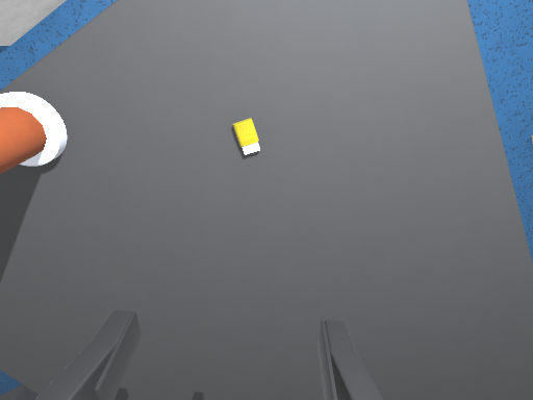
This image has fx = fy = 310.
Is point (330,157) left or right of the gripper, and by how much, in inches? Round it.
right by 4
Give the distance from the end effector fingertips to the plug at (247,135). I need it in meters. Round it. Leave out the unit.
0.30
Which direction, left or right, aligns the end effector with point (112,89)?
left
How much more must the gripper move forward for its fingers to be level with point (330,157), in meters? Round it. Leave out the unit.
0.31
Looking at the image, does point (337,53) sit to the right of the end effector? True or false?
True
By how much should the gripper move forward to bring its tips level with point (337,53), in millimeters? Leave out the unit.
318
